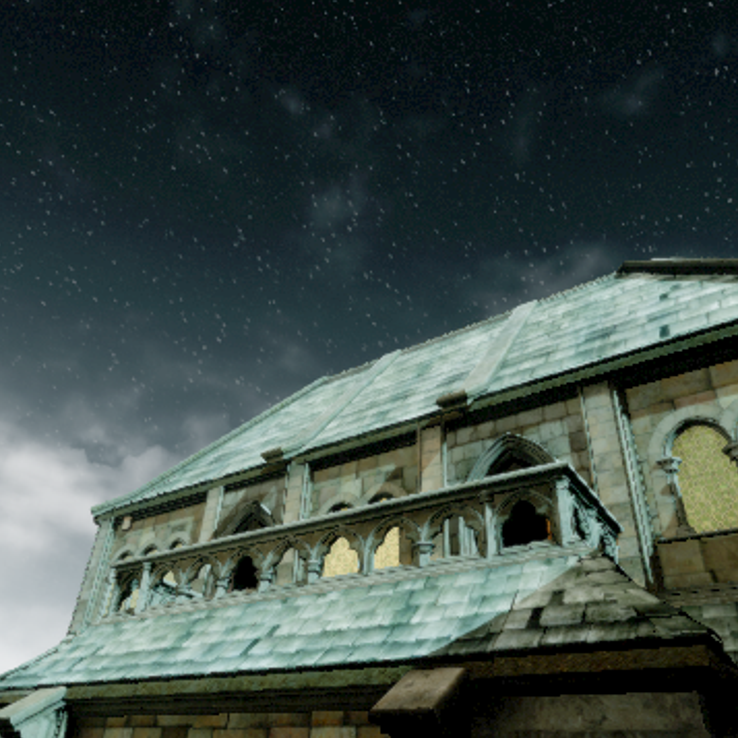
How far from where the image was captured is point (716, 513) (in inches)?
853

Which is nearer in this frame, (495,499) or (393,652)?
(393,652)

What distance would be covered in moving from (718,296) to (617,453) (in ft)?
13.7

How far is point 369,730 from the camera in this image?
7.18 metres

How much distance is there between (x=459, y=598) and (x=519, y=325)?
1015cm

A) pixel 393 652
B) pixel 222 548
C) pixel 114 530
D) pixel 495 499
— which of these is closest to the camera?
pixel 393 652

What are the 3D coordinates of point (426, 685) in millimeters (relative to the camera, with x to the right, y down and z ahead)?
(546, 3138, 6445)

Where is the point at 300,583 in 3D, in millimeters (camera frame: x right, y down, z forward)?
(-1093, 3373, 10063)

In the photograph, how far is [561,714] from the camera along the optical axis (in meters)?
6.14

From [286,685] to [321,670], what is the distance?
55cm

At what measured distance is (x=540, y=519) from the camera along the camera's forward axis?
82.5ft

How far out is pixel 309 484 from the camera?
1435 cm

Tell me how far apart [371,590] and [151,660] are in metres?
3.59

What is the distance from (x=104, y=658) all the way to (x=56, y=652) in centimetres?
193

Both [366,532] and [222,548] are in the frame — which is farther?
[222,548]

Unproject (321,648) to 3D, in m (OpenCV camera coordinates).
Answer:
(-0.61, 3.47, 7.98)

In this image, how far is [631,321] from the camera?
45.0ft

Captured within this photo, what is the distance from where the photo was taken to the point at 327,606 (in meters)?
9.01

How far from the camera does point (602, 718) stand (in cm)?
595

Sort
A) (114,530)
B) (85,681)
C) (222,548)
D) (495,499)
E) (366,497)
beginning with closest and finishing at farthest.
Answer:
(495,499) < (85,681) < (222,548) < (366,497) < (114,530)

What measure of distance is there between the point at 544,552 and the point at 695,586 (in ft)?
8.87

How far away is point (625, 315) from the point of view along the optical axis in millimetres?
14291

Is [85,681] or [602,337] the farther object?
[602,337]
